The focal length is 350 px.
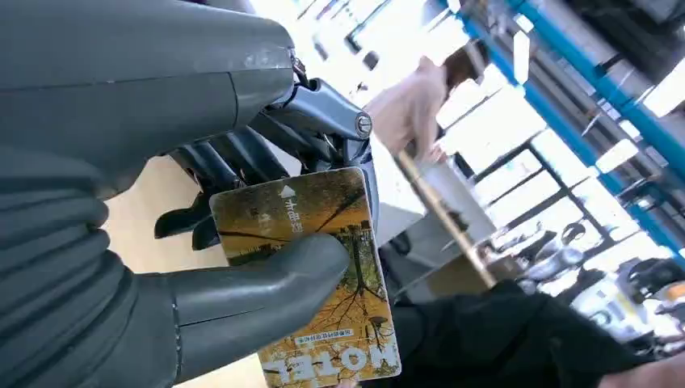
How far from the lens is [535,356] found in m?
0.601

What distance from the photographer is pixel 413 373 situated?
66.5cm

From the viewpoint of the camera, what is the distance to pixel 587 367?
56.0 cm

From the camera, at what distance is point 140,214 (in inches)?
14.98

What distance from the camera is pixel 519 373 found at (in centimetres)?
59.9

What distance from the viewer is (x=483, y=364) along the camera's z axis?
0.629 meters

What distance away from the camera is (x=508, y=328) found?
64.3 cm
